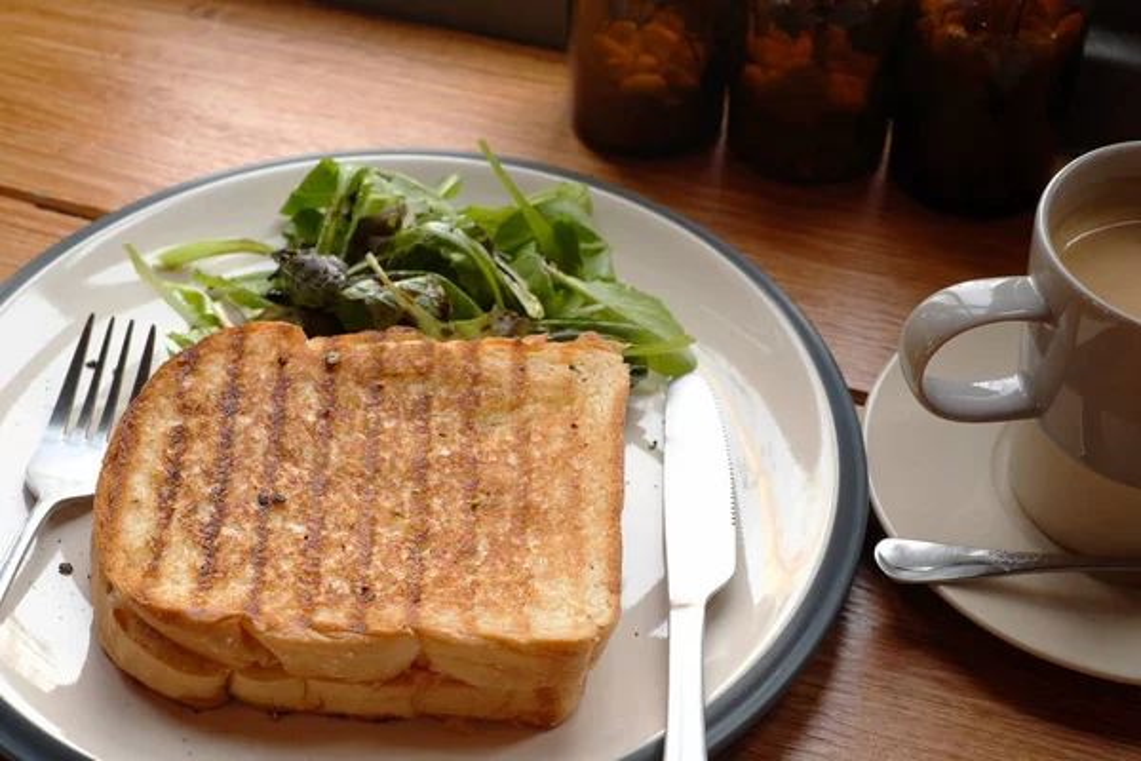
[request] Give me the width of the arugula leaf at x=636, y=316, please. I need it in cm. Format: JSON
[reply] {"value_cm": 1.9}
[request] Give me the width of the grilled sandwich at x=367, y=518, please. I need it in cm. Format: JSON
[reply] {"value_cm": 13.6}
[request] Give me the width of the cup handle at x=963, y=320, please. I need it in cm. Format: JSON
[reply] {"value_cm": 3.7}
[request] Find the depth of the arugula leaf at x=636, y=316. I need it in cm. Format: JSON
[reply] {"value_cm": 55.2}
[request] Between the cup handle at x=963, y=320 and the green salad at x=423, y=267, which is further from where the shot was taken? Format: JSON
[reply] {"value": "green salad"}
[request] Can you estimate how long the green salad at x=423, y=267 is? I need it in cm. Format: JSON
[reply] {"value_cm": 16.6}
